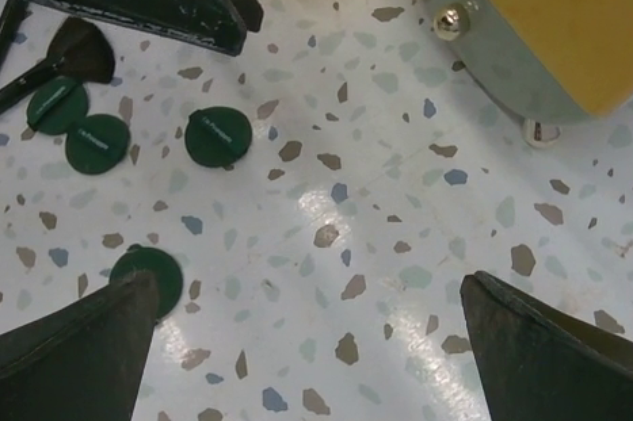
<question>If a push sent the dark green round disc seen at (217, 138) sliding toward the chrome knob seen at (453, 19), which direction would it head from the camera's viewpoint, left or right?</question>
<answer>right</answer>
<question>To set a block down between the chrome knob and the dark green round disc in the image, which side of the chrome knob should it go on, right or left?</question>
<answer>left</answer>
<question>If this image loads line by line from the bottom up, which of the dark green round disc or the chrome knob appears on screen first?</question>
<answer>the dark green round disc</answer>
